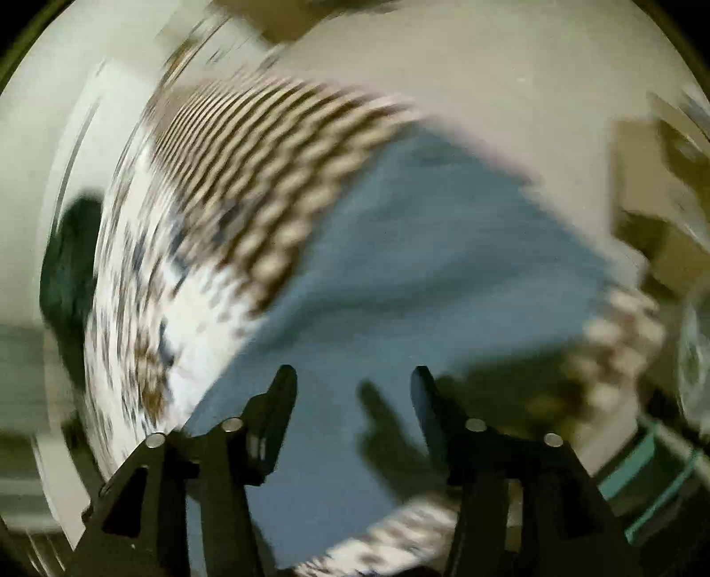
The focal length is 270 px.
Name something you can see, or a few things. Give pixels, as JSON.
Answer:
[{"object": "pants", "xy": [422, 248]}]

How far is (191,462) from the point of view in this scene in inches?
2.46
